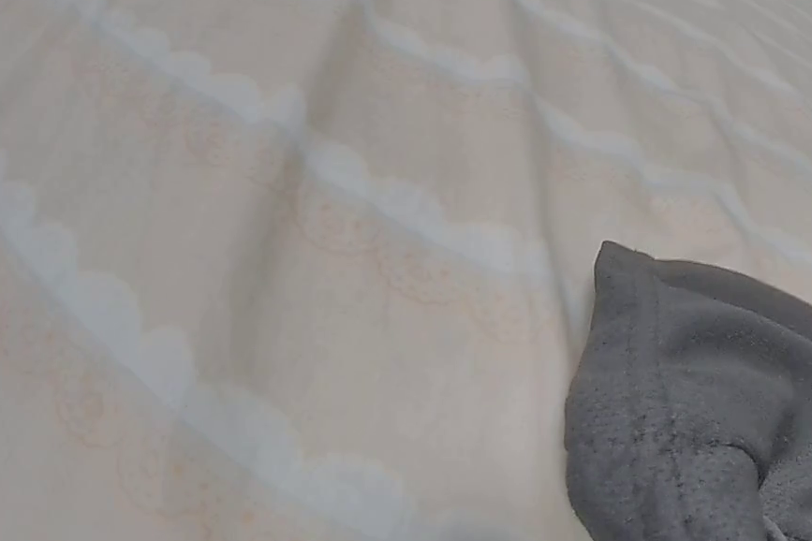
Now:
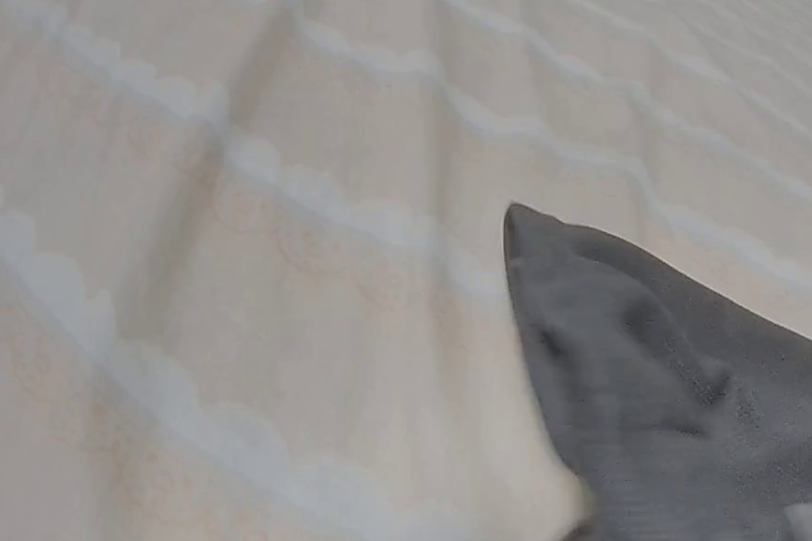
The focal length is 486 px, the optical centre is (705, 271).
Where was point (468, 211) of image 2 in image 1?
[569, 235]
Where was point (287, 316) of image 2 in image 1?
[396, 353]
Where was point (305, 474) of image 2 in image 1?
[432, 531]
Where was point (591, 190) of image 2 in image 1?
[692, 211]
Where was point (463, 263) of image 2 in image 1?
[575, 290]
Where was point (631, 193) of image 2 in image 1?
[729, 214]
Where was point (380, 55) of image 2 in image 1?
[463, 60]
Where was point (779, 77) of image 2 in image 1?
out of view
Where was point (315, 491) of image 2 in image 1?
out of view
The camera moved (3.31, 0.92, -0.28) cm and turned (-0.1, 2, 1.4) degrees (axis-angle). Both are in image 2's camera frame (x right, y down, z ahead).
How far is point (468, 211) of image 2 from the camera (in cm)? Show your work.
Same point in image 1: (569, 235)
Lens distortion: too large to triangulate
Estimated depth ≈ 15.6 cm
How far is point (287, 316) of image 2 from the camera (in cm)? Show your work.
Same point in image 1: (396, 353)
Lens distortion: too large to triangulate
Estimated depth ≈ 10.3 cm
